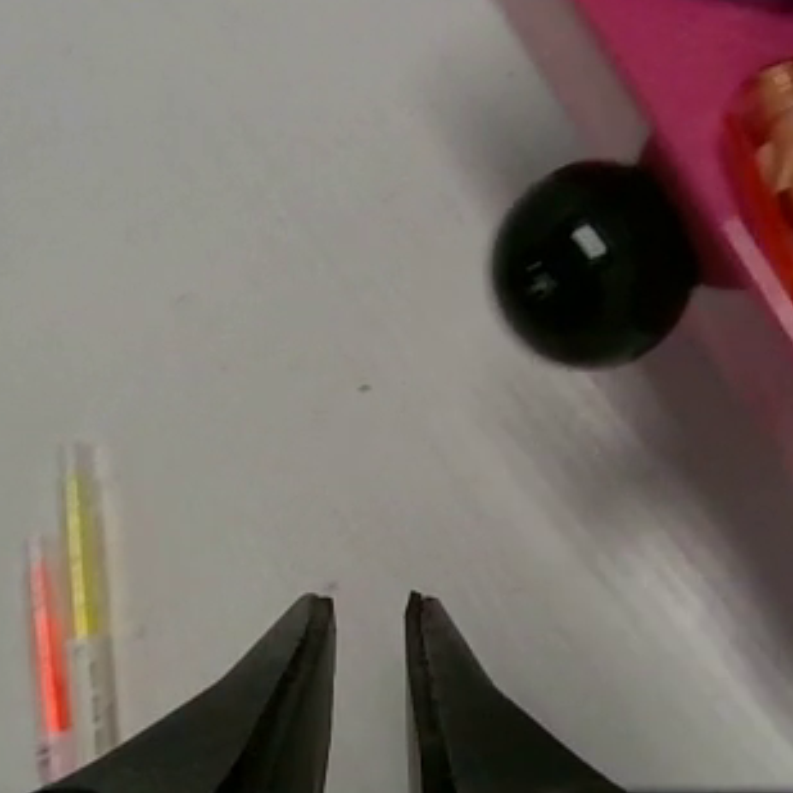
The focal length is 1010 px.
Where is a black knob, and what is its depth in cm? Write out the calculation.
Position in the image: (596, 265)
Edges: (547, 178), (635, 355)
Span in the image = √((635 − 547)² + (355 − 178)²) = 198 px
Physical span ≈ 2.9 cm
Distance = focal length × physical span ÷ span in the image = 1010 × 2.9 ÷ 198 = 14.8 cm
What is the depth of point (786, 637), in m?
0.222
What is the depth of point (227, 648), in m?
0.257
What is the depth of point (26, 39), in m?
0.304
